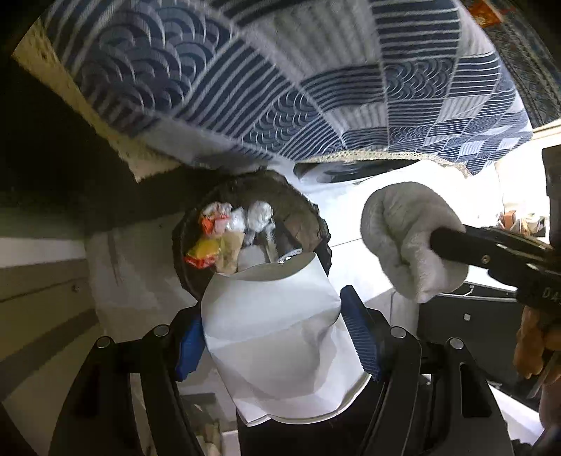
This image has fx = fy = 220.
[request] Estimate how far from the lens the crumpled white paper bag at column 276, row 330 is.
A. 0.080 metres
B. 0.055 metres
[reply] A. 0.080 metres
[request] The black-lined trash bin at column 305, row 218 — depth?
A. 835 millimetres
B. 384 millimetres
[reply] B. 384 millimetres
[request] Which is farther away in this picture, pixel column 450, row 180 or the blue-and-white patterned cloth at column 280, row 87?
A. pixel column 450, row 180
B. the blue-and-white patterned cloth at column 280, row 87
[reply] A. pixel column 450, row 180
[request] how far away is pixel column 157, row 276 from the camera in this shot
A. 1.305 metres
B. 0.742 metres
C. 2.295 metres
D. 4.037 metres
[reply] B. 0.742 metres
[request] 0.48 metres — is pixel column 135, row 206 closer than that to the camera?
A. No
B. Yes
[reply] A. No
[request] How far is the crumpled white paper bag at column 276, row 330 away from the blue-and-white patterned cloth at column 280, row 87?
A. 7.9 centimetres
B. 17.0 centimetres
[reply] B. 17.0 centimetres
